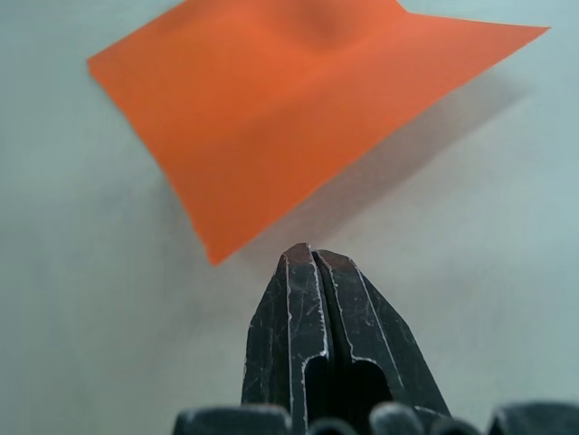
Prompt: What's the range from the camera to the spot at column 151, row 33? Give it in mm. Number only.
Response: 173

Prompt: Could you estimate how far the spot at column 484, row 274 is from the camera? Give it in mm. Number only.
Response: 128

Prompt: More than 180 mm between the camera and the spot at column 161, row 220? (yes/no)
Response: no

Prompt: What's the z-distance of the spot at column 145, row 212 from the camera? Give it in mm. Number only.
Response: 143

